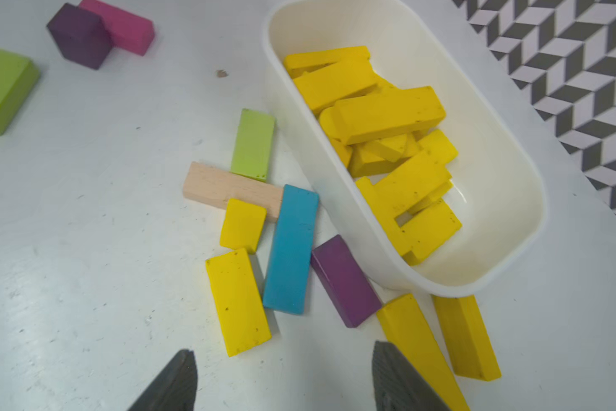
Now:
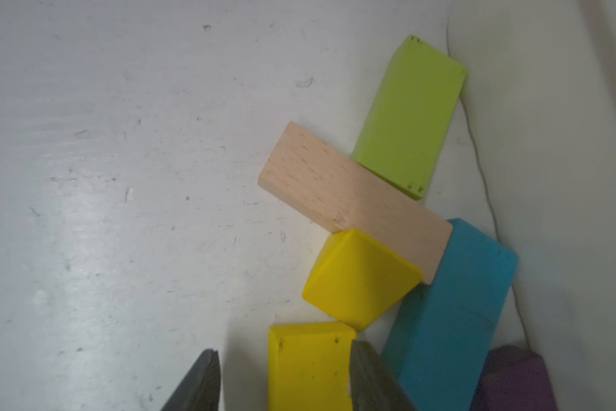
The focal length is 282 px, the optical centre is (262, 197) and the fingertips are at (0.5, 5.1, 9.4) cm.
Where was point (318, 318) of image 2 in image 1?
[229, 251]
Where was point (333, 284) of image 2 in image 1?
[230, 230]
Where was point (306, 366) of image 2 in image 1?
[223, 268]
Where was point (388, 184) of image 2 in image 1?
[248, 178]
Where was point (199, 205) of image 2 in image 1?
[155, 215]
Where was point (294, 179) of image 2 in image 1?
[199, 187]
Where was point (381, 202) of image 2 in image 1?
[245, 187]
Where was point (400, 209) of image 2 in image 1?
[255, 187]
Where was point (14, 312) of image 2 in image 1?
[63, 296]
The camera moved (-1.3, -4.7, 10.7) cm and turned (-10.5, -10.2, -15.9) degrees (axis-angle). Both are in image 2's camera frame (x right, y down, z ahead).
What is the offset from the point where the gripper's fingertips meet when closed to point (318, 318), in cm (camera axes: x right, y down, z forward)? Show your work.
Match in image 1: (229, 251)
Lens distortion: small
Without the rotation = (229, 251) rotated by (10.5, 10.2, 15.9) degrees = (273, 195)
Shift in y = 195 - 318 = -123 px
Pixels from centre = 195 - 197 = -2 px
Depth = (focal length * move down - pixels from centre * move ahead) / shift = (282 * (-4.7) - (-2) * 10.7) / (-123) = (-1325.4 - (-21.4)) / (-123) = -1304 / (-123) = 10.6 cm
Right of the camera ≈ 2.1 cm
Down from the camera ≈ 4.3 cm
Offset = (right, down, depth) - fingertips = (2.1, 4.3, 10.6) - (0.5, 5.1, 9.4) = (1.6, -0.8, 1.2) cm
If I closed now, would that point be between the fingertips? maybe
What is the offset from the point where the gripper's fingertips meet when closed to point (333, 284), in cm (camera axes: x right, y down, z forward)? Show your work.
Match in image 1: (230, 230)
Lens distortion: small
Without the rotation = (230, 230) rotated by (10.5, 10.2, 15.9) degrees = (279, 176)
Shift in y = 176 - 284 = -108 px
Pixels from centre = 176 - 197 = -21 px
Depth = (focal length * move down - pixels from centre * move ahead) / shift = (282 * (-4.7) - (-21) * 10.7) / (-108) = (-1325.4 - (-224.7)) / (-108) = -1100.7 / (-108) = 10.2 cm
Right of the camera ≈ 2.5 cm
Down from the camera ≈ 2.9 cm
Offset = (right, down, depth) - fingertips = (2.5, 2.9, 10.2) - (0.5, 5.1, 9.4) = (2.0, -2.2, 0.8) cm
If I closed now, would that point be between the fingertips? no
